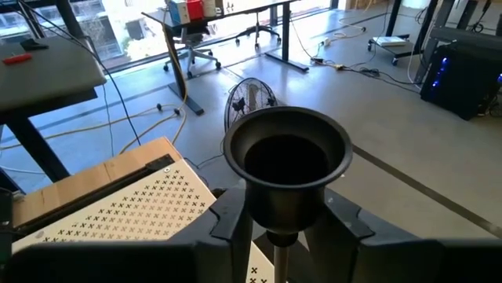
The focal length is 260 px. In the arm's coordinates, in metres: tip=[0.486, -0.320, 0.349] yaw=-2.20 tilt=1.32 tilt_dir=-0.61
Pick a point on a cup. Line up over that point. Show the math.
Cup: at (286, 153)
Where the gripper would land: (280, 184)
Gap right in the picture ≈ 0.003 m
Gap up in the picture ≈ -0.002 m
Picture right, in the arm's axes = (cos(yaw), sin(yaw)) = (cos(-2.20), sin(-2.20)) = (-0.589, -0.808)
Picture up, in the arm's axes = (-sin(yaw), cos(yaw)) = (0.808, -0.589)
Move = gap right * picture right + gap up * picture up = 0.003 * (-0.589, -0.808) + (-0.002) * (0.808, -0.589) = (-0.003, -0.001) m
Goal = tip + move = (0.486, -0.320) + (-0.003, -0.001) = (0.483, -0.321) m
Distance to move = sqrt((-0.003)^2 + (-0.001)^2) = 0.003 m
Lined up already (within 0.02 m)? 0.003 < 0.02, so yes
